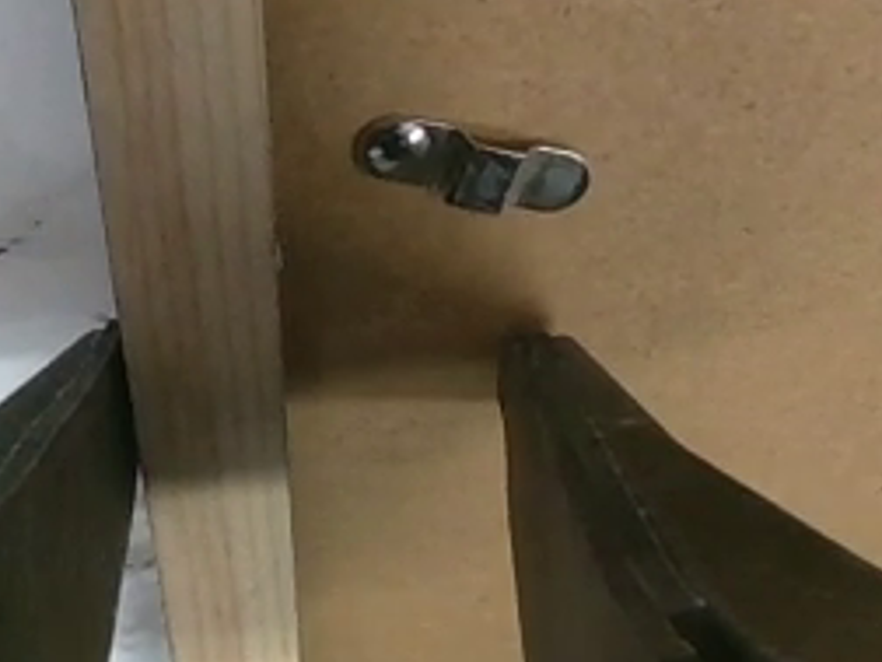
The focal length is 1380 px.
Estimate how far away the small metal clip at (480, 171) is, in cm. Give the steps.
True size ≈ 2.5 cm
Opposite edges: (354, 144), (583, 194)
Size in the image = √((583 - 354)² + (194 - 144)²) = 234 px
Distance = focal length · true size / size in the image = 1380 · 2.5 / 234 = 14.7 cm
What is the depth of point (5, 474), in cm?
10.0
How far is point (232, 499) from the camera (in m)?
0.14
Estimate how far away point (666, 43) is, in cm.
13.4
